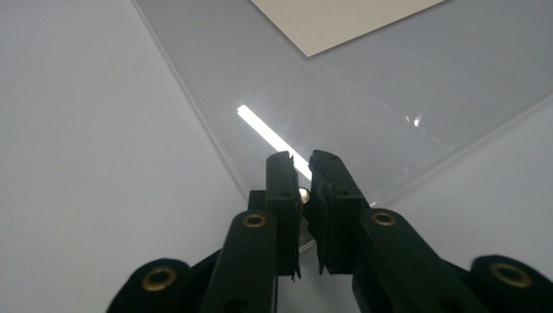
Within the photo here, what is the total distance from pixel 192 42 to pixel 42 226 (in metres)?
0.127

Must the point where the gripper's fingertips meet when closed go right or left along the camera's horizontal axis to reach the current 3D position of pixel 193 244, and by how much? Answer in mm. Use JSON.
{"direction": "left", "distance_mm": 41}

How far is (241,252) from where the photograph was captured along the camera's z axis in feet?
0.195

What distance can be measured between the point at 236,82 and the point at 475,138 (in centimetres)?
12.5

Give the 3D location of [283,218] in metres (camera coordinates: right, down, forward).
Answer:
(0.002, 0.016, 0.075)

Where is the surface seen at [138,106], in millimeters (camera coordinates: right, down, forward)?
(-73, -27, 152)

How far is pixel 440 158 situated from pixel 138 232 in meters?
0.136

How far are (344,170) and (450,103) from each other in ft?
0.321

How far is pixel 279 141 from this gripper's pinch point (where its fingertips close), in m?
0.029

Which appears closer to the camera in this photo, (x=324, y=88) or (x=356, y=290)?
(x=356, y=290)

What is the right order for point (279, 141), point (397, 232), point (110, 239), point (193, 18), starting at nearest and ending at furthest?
point (397, 232)
point (110, 239)
point (279, 141)
point (193, 18)

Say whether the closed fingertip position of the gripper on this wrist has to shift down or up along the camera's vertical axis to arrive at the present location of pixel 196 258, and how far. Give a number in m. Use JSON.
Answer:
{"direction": "down", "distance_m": 0.033}

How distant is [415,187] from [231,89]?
10.4 cm

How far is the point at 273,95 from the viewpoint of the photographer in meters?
0.153

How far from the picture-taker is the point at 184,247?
0.111m

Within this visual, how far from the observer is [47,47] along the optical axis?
0.595 feet

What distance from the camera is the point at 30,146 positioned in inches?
5.49

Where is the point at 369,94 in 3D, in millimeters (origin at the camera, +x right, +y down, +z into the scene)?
(50, -33, 152)

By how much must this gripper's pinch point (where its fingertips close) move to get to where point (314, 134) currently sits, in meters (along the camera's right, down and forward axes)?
(0.010, -0.017, 0.026)

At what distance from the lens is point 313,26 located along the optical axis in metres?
0.186

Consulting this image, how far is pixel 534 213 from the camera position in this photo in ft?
0.377

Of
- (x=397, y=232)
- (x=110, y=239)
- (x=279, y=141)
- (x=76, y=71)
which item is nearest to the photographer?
(x=397, y=232)

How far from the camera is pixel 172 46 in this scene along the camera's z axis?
0.178 metres

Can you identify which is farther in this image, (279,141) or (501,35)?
(501,35)

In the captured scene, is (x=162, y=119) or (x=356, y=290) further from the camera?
(x=162, y=119)

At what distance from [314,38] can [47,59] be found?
167 mm

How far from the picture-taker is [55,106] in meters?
0.153
